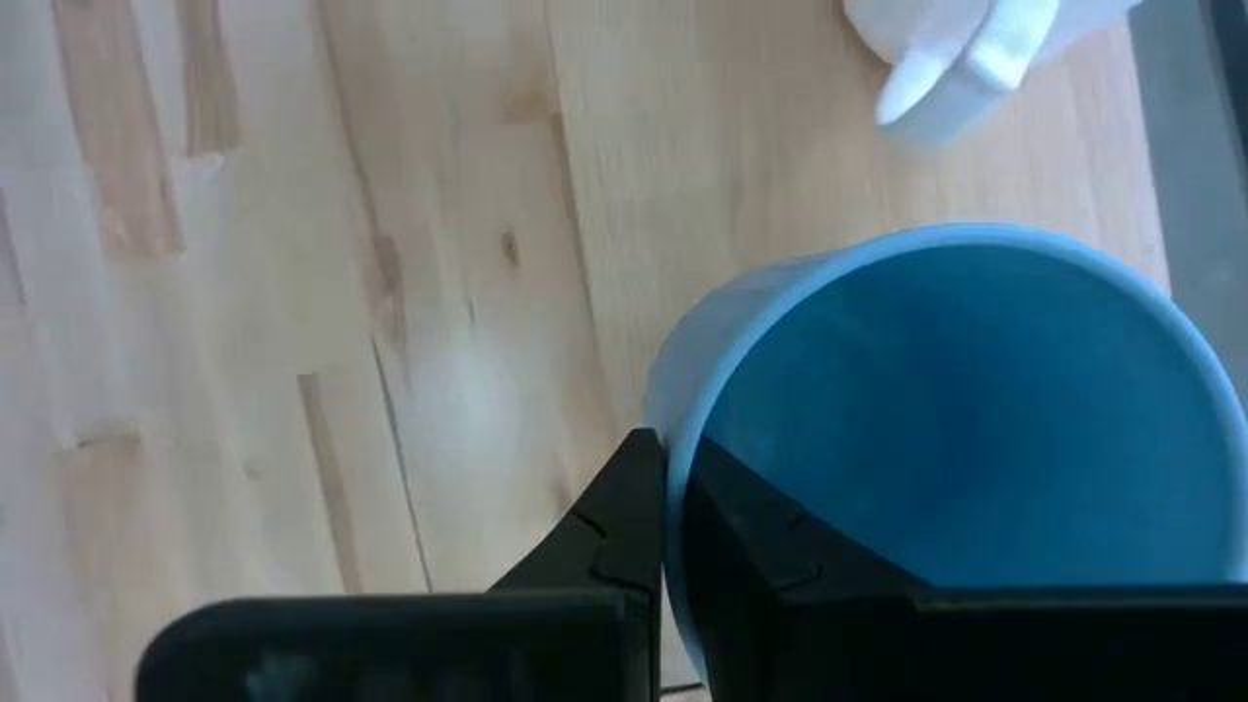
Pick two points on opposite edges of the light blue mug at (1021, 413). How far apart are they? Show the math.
True size ~ 8.3 cm
Edge pixels: (670, 469), (1227, 381)
Size in pixels = sqrt((1227 - 670)**2 + (469 - 381)**2) = 564 px
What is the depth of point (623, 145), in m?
0.21
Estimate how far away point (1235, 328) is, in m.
1.17
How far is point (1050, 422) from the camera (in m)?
0.12
